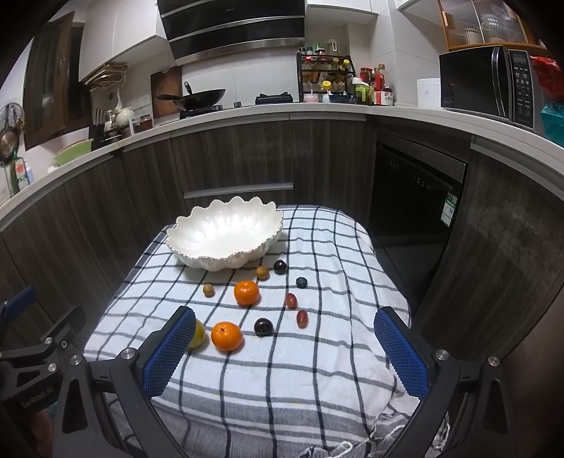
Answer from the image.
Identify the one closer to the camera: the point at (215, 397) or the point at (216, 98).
the point at (215, 397)
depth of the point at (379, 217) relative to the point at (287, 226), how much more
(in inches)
approximately 15.1 inches
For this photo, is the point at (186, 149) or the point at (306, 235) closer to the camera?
the point at (306, 235)
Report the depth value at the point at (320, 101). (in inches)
approximately 40.7 inches
